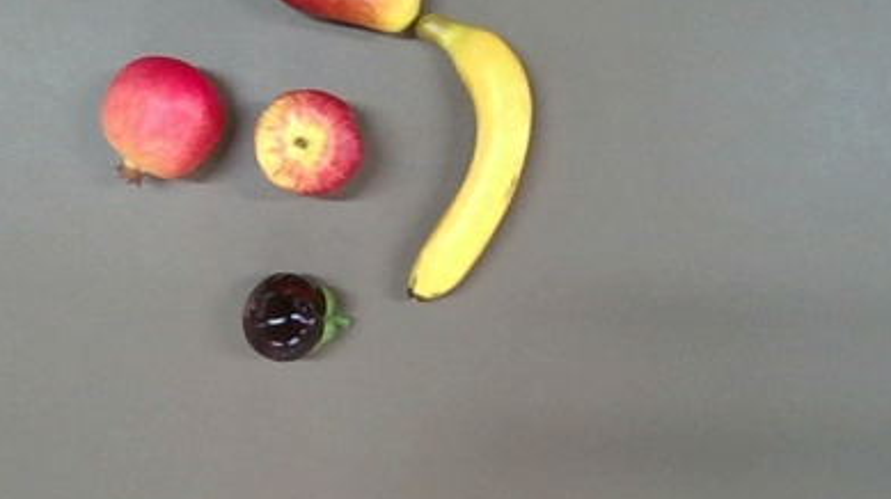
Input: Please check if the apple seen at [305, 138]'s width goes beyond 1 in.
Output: yes
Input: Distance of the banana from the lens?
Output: 22.8 in
